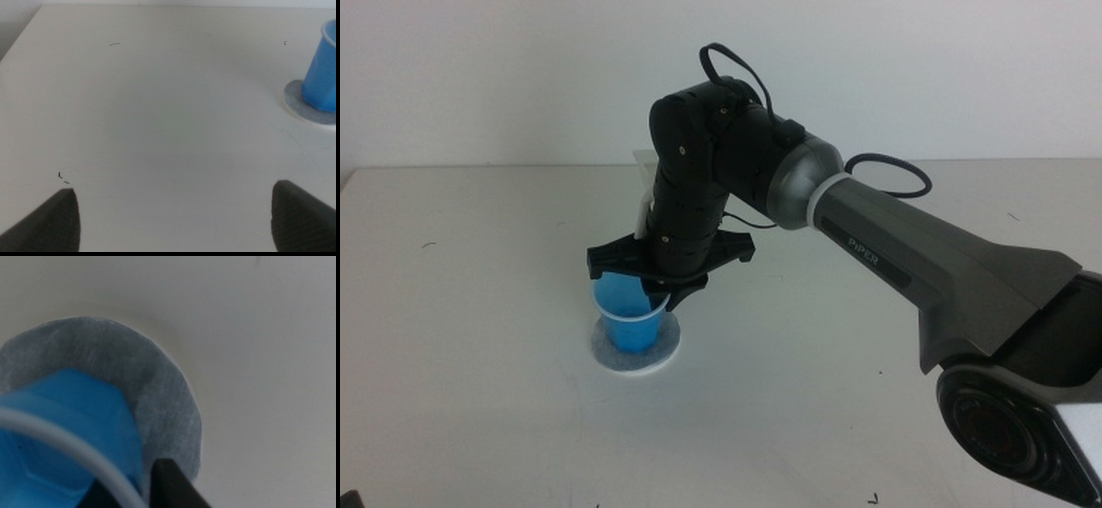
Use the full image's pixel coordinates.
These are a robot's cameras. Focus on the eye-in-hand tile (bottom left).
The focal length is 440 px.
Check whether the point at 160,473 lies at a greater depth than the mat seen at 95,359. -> No
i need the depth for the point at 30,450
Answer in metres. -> About 0.155 metres
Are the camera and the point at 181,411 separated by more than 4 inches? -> Yes
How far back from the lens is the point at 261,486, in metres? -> About 0.158 metres
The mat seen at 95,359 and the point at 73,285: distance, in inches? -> About 1.1 inches
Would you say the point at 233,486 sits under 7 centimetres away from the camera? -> No
